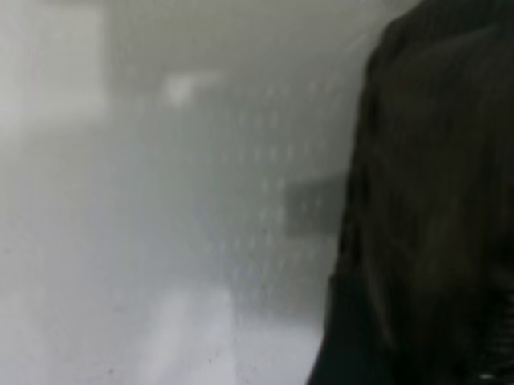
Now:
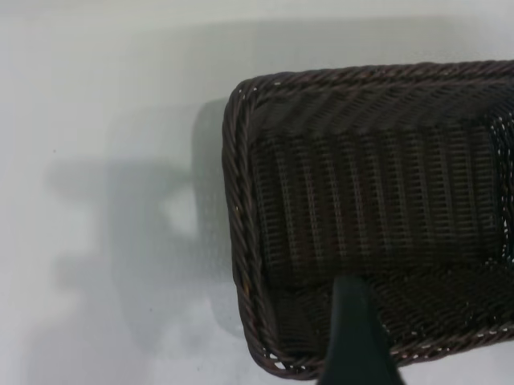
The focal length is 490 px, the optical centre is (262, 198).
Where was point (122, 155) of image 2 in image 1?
[91, 13]
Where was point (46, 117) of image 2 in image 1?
out of view
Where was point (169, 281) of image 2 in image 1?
[164, 304]
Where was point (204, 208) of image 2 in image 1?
[262, 171]
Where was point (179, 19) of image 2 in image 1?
out of view
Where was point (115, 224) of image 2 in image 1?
[59, 178]
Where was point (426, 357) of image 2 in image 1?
out of view
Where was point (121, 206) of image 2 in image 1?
[78, 140]
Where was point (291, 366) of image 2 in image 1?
out of view
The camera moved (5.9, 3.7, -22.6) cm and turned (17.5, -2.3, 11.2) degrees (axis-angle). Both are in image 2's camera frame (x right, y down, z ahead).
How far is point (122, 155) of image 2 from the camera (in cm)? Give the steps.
In image 1: (91, 13)
Lens distortion: small
With the camera's turn undone = (91, 13) rotated by (-17.5, 2.3, -11.2) degrees = (105, 203)
Shift in y = 203 − 155 = 48 px
Pixels from centre = 203 − 198 = 5 px
Depth = (focal length × move down − pixels from centre × move ahead) ÷ shift = (490 × 3.7 − 5 × (-22.6)) ÷ 48 = (1813 − (-113)) ÷ 48 = 1926 ÷ 48 = 40.1 cm
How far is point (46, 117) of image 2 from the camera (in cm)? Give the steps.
In image 1: out of view, so can't triangulate
Depth ≈ 37.9 cm
